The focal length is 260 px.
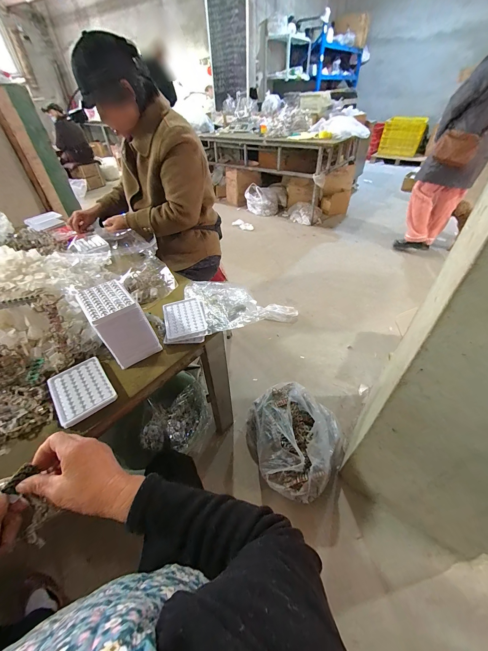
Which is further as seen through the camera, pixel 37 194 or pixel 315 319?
pixel 37 194

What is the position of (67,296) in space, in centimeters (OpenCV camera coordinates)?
(-42.2, -6.9, 61.4)

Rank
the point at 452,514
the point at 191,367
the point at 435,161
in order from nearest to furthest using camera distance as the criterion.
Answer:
the point at 452,514 < the point at 191,367 < the point at 435,161

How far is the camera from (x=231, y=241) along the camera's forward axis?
8.412 feet

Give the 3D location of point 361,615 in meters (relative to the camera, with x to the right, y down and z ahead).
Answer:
(0.350, 0.868, 0.769)

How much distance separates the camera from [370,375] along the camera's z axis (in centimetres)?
136.4

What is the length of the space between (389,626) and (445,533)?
316mm

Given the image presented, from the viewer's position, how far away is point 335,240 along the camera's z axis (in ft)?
8.629

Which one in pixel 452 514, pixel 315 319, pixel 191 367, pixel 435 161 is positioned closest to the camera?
pixel 452 514

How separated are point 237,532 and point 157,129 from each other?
1.104 meters

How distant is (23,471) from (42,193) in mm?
2638

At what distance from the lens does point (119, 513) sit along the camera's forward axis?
0.289 metres

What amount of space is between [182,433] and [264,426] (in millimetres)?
329

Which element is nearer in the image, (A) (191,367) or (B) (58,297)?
(B) (58,297)

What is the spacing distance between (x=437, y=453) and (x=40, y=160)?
3077 millimetres

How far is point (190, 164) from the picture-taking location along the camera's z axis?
2.929ft

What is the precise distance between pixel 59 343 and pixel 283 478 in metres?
0.865

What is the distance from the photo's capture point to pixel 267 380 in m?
1.370

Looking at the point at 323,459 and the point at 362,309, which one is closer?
the point at 323,459

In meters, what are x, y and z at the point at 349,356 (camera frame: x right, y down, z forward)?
(0.615, 0.181, 1.502)

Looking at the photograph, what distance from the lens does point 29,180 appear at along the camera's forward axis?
6.827 feet

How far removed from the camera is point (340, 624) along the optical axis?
2.468 feet

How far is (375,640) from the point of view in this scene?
737 mm
